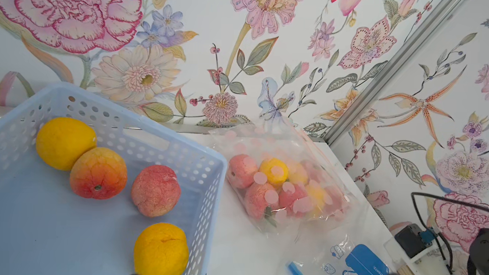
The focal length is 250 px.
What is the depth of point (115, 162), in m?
0.322
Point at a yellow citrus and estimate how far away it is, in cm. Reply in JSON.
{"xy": [66, 138], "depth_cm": 30.8}
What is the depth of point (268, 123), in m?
0.724
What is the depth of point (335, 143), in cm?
91.6
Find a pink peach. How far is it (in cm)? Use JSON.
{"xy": [242, 169], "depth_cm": 45.9}
